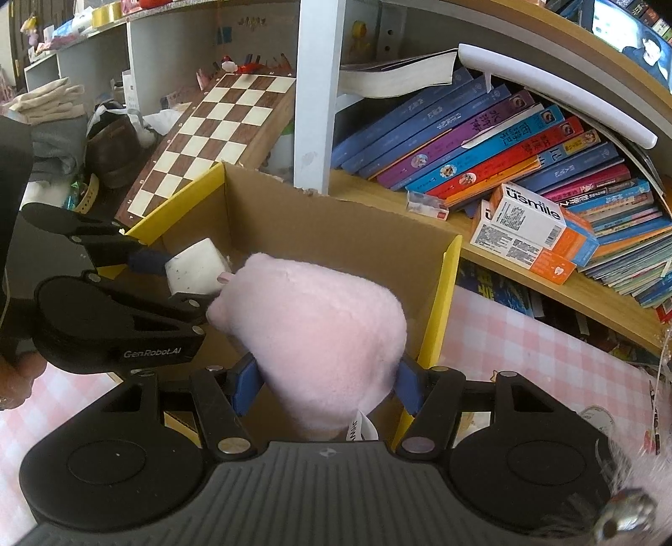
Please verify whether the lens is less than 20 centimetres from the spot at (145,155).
no
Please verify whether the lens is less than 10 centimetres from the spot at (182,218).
no
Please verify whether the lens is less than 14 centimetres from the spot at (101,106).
no
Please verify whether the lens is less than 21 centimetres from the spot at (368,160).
no
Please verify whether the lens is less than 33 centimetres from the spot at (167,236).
yes
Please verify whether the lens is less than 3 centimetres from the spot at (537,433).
no
